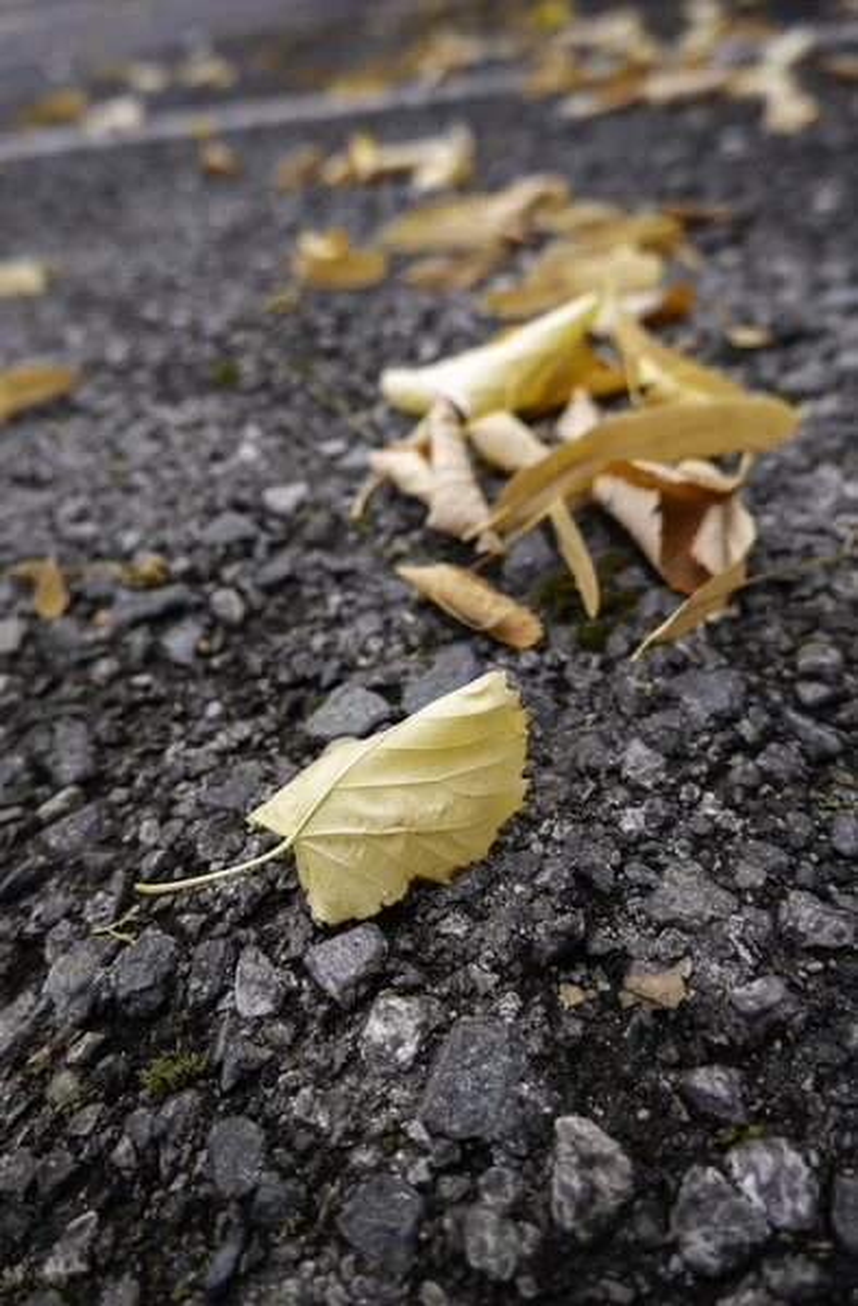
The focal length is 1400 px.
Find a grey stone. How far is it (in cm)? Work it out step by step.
Pixel: (586, 1178)
Edge pixels: (584, 1117), (589, 1239)
Span in the image = sqrt((589 - 584)**2 + (1239 - 1117)**2) = 122 px
Physical span ~ 1.5 cm
Depth = focal length * physical span / span in the image = 1400 * 1.5 / 122 = 17.2 cm
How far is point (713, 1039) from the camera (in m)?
0.186
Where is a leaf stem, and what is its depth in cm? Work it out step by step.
Pixel: (214, 873)
Edge pixels: (136, 891), (290, 845)
Span in the image = sqrt((290 - 136)**2 + (891 - 845)**2) = 161 px
Physical span ~ 2.5 cm
Depth = focal length * physical span / span in the image = 1400 * 2.5 / 161 = 21.7 cm
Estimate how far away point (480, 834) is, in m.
0.208
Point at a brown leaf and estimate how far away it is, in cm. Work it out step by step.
Pixel: (678, 516)
Edge pixels: (599, 471), (745, 553)
Span in the image = sqrt((745 - 599)**2 + (553 - 471)**2) = 167 px
Physical span ~ 3.1 cm
Depth = focal length * physical span / span in the image = 1400 * 3.1 / 167 = 26.0 cm
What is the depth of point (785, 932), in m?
0.197
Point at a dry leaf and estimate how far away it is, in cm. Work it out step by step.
Pixel: (397, 802)
Edge pixels: (140, 889), (523, 728)
Span in the image = sqrt((523 - 140)**2 + (889 - 728)**2) = 415 px
Physical span ~ 6.1 cm
Depth = focal length * physical span / span in the image = 1400 * 6.1 / 415 = 20.6 cm
